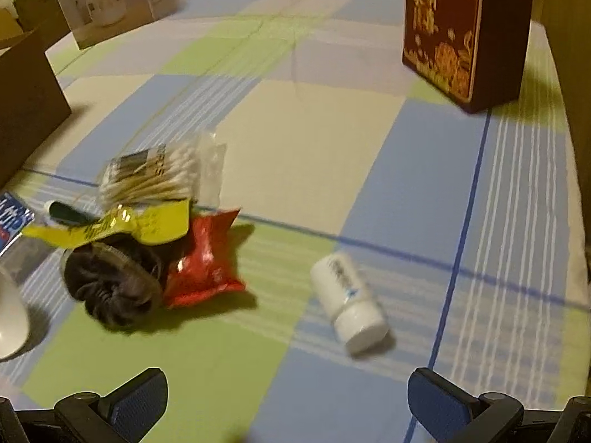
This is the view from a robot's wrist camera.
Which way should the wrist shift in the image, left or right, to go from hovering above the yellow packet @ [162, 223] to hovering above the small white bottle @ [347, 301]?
right
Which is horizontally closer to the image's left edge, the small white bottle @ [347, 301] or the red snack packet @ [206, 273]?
the red snack packet
